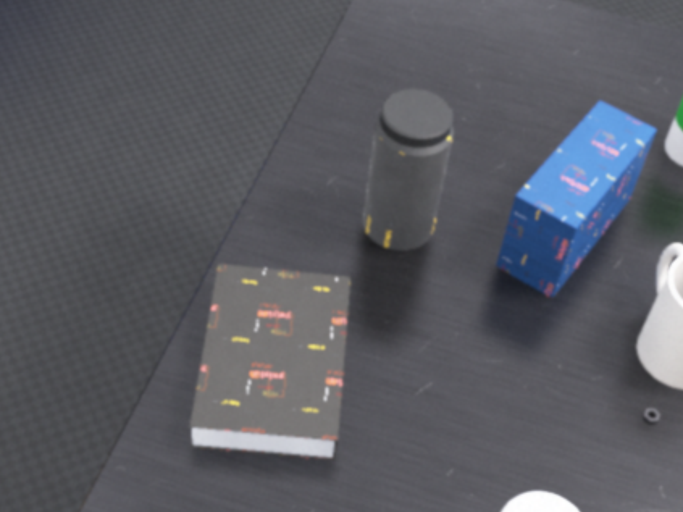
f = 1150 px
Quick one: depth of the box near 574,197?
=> 1.06 meters
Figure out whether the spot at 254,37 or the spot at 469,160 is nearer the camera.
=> the spot at 469,160
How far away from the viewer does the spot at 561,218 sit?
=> 1.04 meters
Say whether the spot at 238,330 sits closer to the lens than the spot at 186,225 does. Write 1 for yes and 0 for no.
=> 1
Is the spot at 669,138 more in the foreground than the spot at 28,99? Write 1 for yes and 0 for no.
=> 1
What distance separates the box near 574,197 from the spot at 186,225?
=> 1.18 meters
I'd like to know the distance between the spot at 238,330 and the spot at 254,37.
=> 1.58 meters
